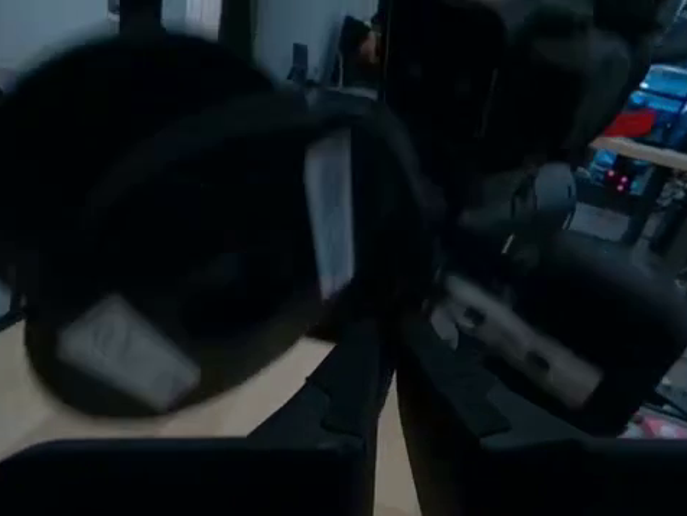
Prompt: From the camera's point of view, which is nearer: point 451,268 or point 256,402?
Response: point 451,268

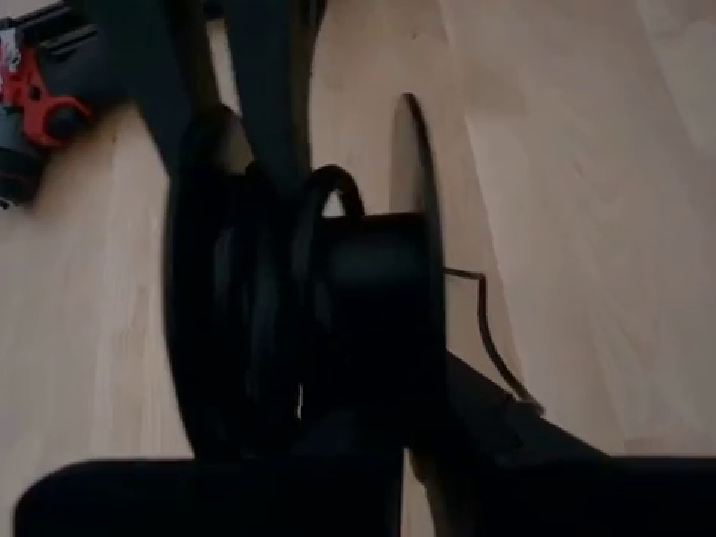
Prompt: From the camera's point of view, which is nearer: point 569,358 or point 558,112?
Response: point 569,358

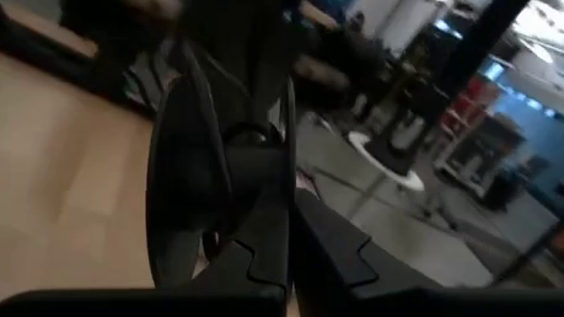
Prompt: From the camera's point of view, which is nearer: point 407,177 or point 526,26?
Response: point 407,177

